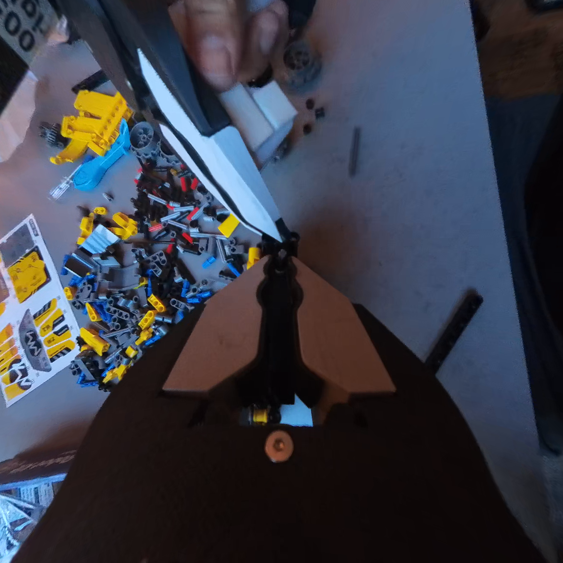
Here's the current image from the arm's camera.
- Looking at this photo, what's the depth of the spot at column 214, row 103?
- ~0.101 m
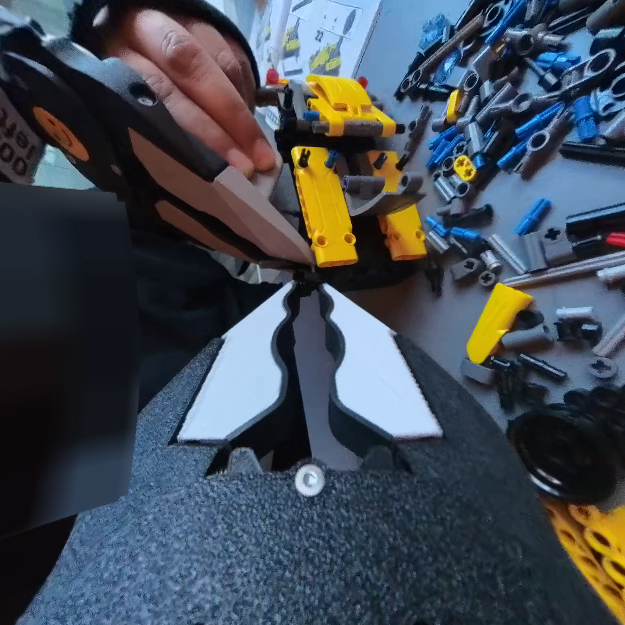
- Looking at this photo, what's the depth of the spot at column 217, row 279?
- ~0.430 m
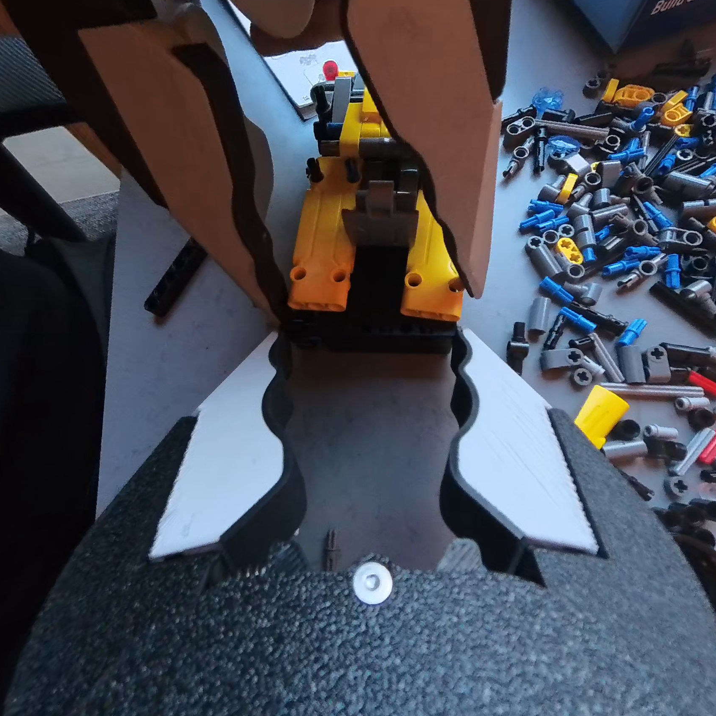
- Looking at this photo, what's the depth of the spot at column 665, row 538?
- ~0.058 m
